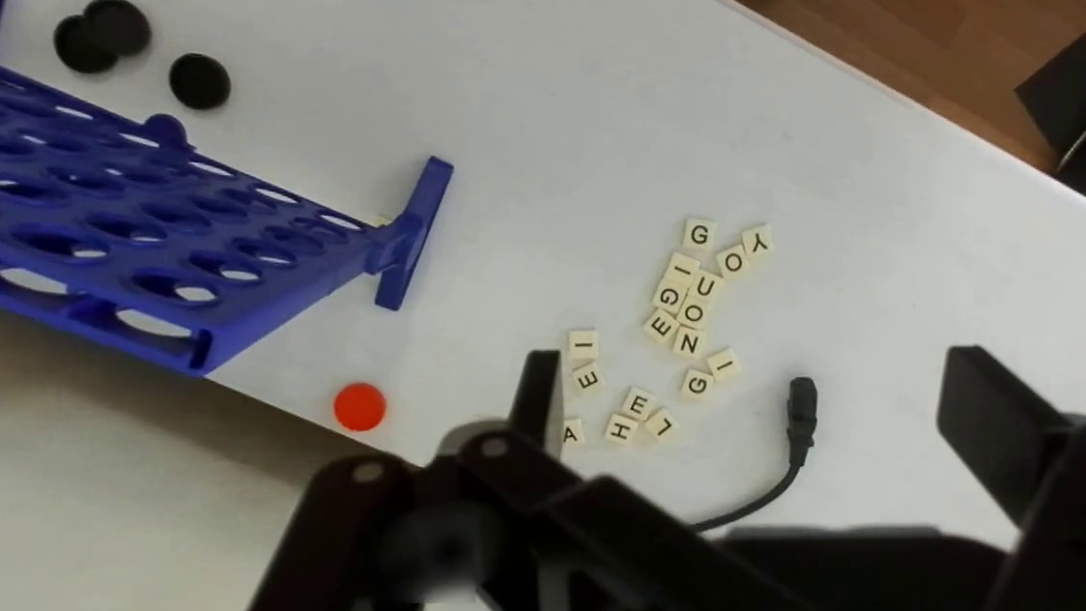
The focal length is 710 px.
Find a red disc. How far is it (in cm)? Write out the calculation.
Pixel: (359, 408)
Opposite edges: (333, 407), (386, 407)
Apparent size = 386 - 333 = 53 px
Actual size ~ 3.5 cm
Depth = focal length * actual size / apparent size = 710 * 3.5 / 53 = 46.9 cm
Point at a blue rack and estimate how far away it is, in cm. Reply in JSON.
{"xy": [280, 285], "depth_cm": 28.0}
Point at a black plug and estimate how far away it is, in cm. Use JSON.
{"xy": [802, 416], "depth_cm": 46.8}
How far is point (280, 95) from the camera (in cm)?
42.8
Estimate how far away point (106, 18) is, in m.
0.402
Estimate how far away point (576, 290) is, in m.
0.460
